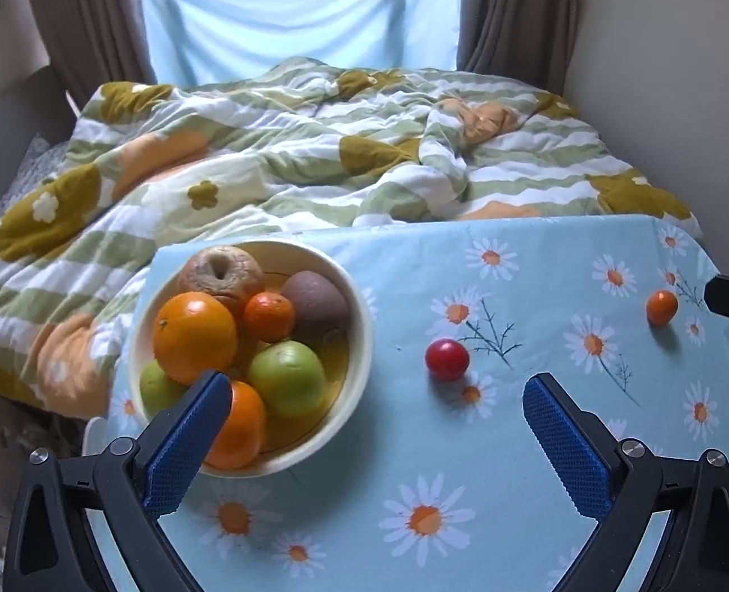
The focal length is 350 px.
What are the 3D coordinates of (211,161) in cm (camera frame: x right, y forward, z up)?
(-33.4, 66.0, 28.6)

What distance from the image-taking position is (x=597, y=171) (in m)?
0.65

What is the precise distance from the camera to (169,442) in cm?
7.3

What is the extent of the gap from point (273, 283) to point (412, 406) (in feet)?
0.52

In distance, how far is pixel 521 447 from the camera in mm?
222

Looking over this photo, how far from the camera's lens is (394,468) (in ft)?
0.73

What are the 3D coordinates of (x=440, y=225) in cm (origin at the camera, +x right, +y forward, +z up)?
(8.0, 35.4, 7.3)

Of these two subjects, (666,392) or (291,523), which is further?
(666,392)

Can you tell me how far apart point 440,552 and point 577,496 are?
16.8 centimetres

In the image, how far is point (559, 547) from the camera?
0.561 ft

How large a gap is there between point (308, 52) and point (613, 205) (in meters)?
1.26

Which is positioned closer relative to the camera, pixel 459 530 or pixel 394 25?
pixel 459 530

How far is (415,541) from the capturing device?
0.19 metres

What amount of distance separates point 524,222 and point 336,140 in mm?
474

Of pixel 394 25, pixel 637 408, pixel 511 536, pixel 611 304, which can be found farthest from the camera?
pixel 394 25

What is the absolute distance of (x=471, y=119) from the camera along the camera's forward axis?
0.76 m

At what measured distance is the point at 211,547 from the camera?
0.603 feet

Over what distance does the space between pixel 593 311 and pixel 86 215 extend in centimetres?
94.7

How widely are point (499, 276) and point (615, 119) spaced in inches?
41.28

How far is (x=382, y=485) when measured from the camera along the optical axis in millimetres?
214

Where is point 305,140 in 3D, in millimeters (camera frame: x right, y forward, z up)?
(-134, 707, 341)

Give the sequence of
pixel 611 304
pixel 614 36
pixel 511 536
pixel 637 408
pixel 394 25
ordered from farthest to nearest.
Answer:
1. pixel 394 25
2. pixel 614 36
3. pixel 611 304
4. pixel 637 408
5. pixel 511 536

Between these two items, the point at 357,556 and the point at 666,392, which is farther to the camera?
the point at 666,392
